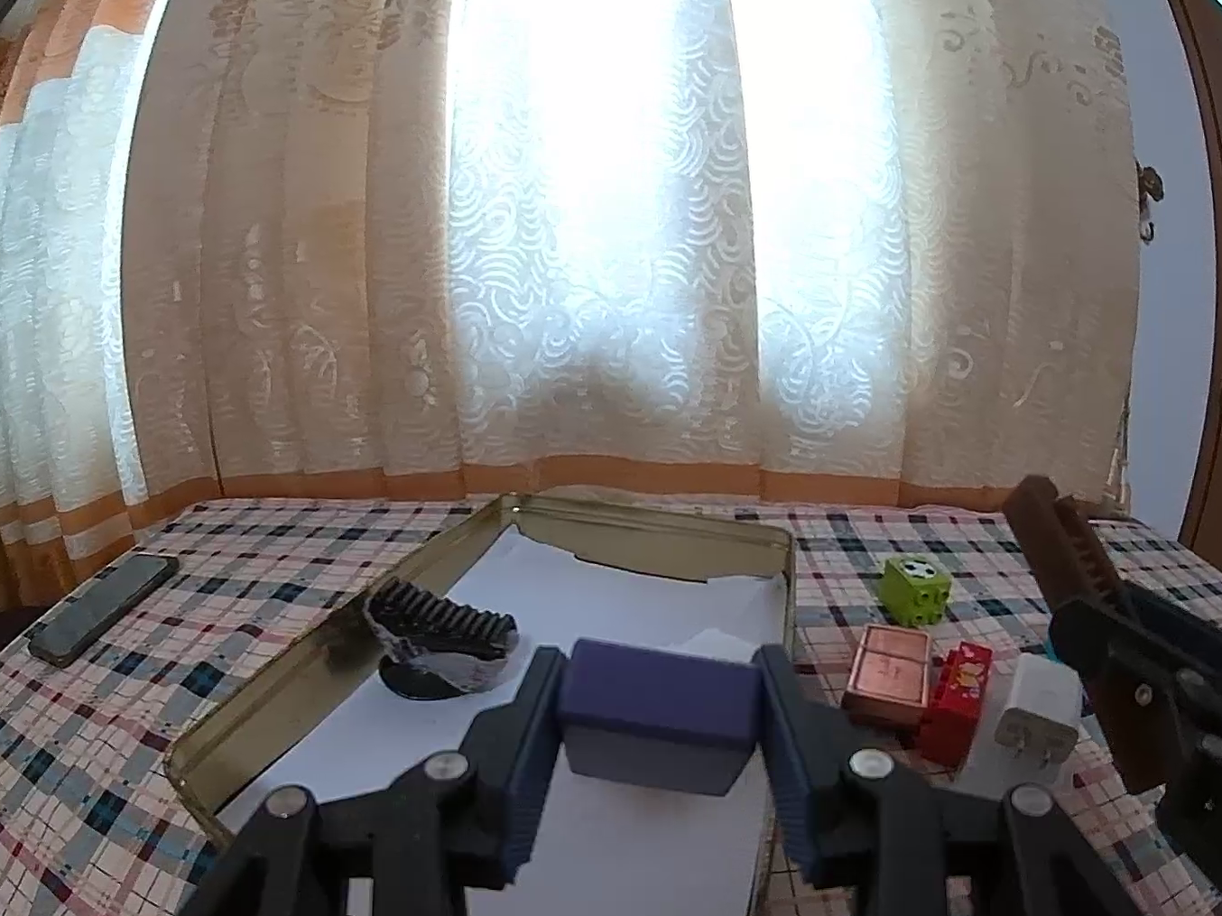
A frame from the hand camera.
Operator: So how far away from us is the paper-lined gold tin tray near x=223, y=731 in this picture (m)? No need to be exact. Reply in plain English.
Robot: Seen from the camera, the paper-lined gold tin tray near x=223, y=731 lies at a depth of 0.15 m.
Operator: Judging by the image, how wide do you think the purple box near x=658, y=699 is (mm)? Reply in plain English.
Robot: The purple box near x=658, y=699 has a width of 38 mm.
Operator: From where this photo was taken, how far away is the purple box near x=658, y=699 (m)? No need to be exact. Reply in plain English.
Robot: In this image, the depth of the purple box near x=658, y=699 is roughly 0.10 m.
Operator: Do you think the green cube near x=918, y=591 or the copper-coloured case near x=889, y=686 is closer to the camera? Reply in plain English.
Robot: In the comparison between the green cube near x=918, y=591 and the copper-coloured case near x=889, y=686, the closer to the camera is the copper-coloured case.
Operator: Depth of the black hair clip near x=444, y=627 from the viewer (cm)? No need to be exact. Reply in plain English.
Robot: Measured from the camera, the black hair clip near x=444, y=627 is 23 cm away.
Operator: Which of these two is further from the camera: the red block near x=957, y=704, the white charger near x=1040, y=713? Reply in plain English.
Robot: Of the red block near x=957, y=704 and the white charger near x=1040, y=713, the one with the larger depth is the red block.
